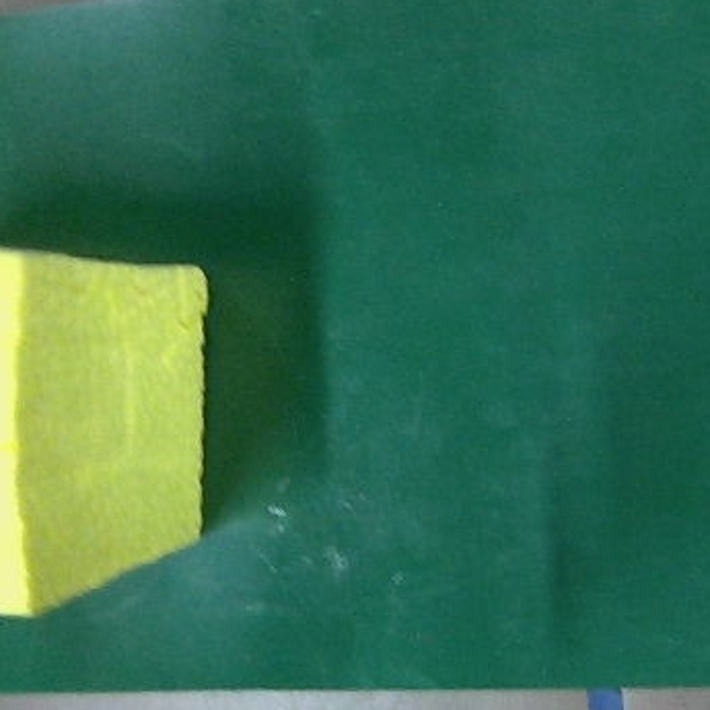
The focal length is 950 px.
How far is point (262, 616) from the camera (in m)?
0.210
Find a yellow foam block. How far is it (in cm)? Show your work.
Location: (19, 389)
Edges: (8, 611), (19, 253)
Size in pixels = √((19 − 8)² + (611 − 253)²) = 358 px
Physical size ≈ 6.1 cm
Depth = focal length × physical size ÷ size in pixels = 950 × 6.1 ÷ 358 = 16.2 cm
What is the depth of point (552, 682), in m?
0.200
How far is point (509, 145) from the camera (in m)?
0.192
